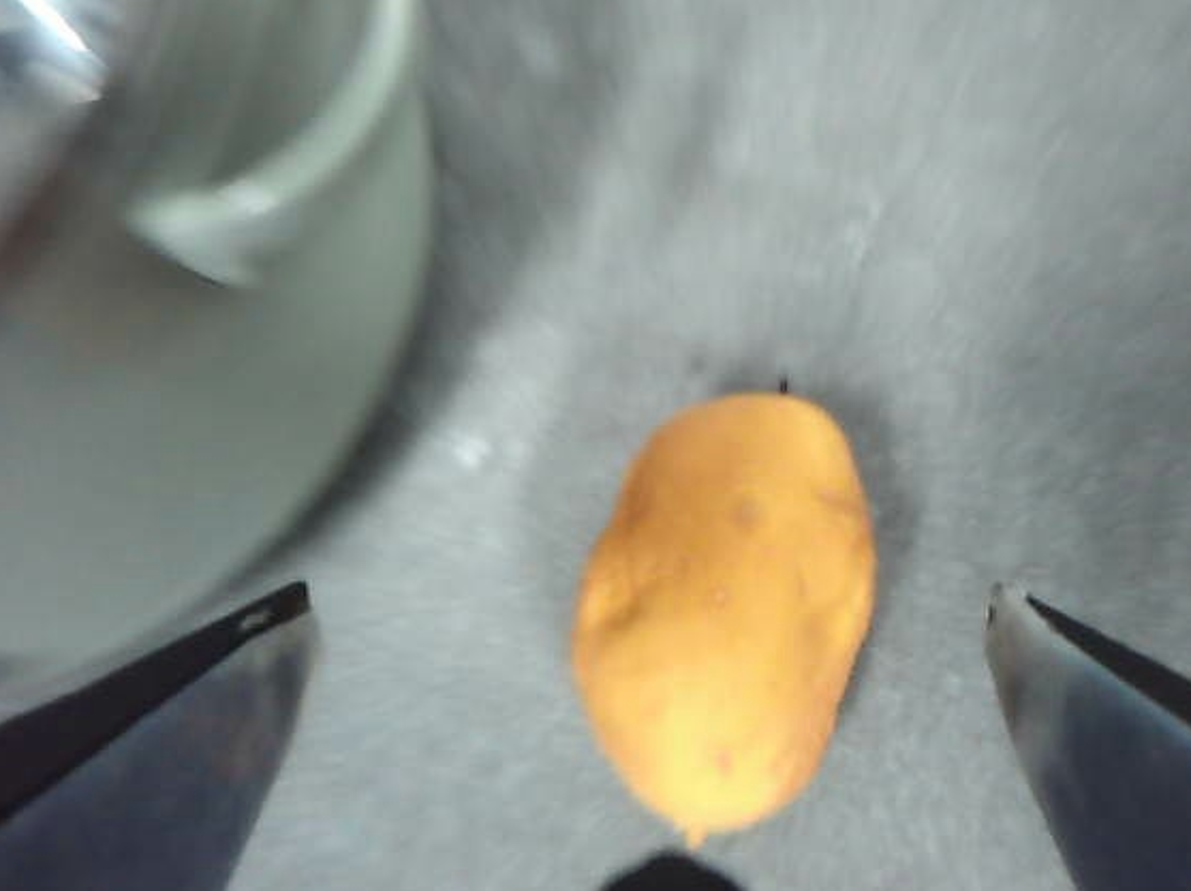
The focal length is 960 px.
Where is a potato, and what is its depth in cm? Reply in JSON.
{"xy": [728, 584], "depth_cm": 19.5}
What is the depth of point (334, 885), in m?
0.242
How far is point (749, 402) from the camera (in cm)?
21.6
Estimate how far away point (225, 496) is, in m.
0.211
